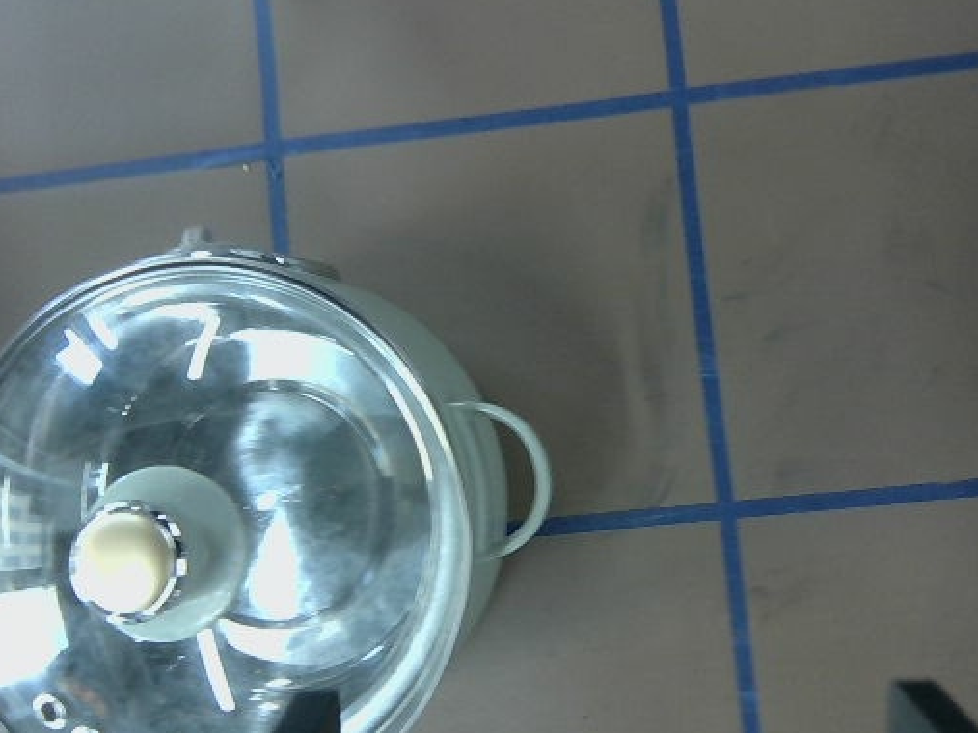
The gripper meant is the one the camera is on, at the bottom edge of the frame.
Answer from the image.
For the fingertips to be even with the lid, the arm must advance 18.9 centimetres.
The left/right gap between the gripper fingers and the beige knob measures 16.2 centimetres to the left.
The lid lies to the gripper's left.
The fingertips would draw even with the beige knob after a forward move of 15.8 centimetres.
